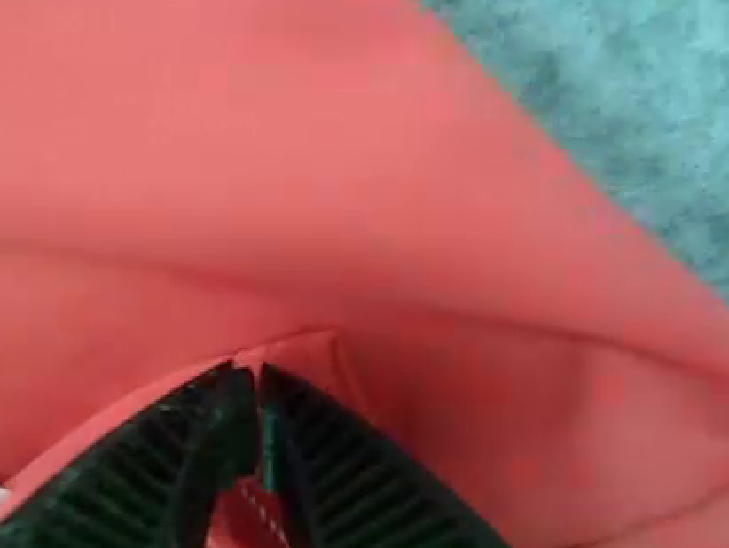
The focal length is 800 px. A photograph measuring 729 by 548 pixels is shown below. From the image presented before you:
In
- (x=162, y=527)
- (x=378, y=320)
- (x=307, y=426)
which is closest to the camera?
(x=162, y=527)

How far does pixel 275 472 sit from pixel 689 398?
7.1 centimetres

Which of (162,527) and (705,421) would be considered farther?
(705,421)

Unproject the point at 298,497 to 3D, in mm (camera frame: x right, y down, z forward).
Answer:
(-8, 29, 103)

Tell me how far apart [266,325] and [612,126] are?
2.57 inches

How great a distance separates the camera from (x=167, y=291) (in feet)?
0.439

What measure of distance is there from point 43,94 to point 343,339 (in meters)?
0.063

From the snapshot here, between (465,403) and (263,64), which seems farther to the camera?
(465,403)

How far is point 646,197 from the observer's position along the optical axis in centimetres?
13.9

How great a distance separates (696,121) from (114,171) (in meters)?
0.092

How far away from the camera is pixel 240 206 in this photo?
0.125 meters

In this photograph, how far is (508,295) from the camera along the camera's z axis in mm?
133

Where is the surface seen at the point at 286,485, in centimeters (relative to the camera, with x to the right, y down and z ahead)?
(-1.1, 3.0, 11.2)

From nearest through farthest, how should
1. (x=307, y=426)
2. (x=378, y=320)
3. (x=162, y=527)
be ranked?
(x=162, y=527) → (x=307, y=426) → (x=378, y=320)

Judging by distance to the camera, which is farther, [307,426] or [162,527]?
[307,426]

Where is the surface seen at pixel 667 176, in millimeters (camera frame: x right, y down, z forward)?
(50, -16, 137)

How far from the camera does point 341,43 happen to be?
0.394 feet

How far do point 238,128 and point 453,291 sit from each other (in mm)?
43

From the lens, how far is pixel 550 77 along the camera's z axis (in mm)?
129

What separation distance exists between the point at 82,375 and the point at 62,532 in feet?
0.172

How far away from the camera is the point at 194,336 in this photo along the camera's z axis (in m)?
0.138

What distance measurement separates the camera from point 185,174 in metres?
0.123

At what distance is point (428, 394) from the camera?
14.3 cm
